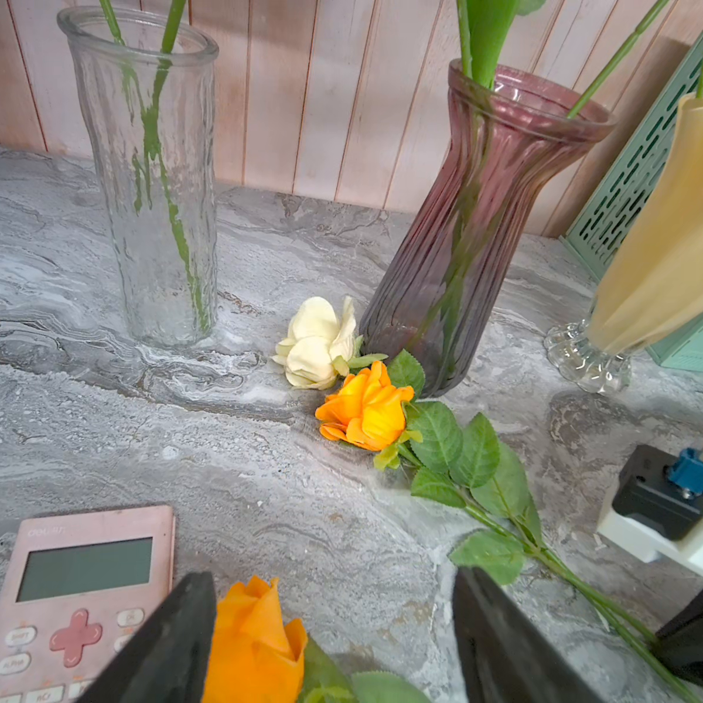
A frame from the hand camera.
1. Were the orange rose at (361,413) swapped with the pink calculator, would the orange rose at (361,413) move toward the right side of the frame?
No.
2. Suppose a haze effect is added that grows stronger toward the top of the picture; which of the pink calculator or the orange rose at (361,413) looks hazier?
The orange rose.
3. Suppose the pink calculator gets towed away from the orange rose at (361,413). Which side of the pink calculator is at the back, right or left?
Right.
4. If fog creeps into the image from the top edge, which of the orange rose at (361,413) or the pink calculator is swallowed first?
The orange rose.
